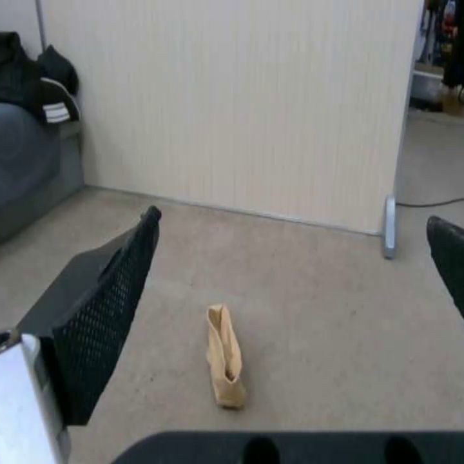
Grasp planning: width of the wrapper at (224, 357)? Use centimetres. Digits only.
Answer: 6.9
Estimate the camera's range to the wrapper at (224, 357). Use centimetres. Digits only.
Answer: 58.2
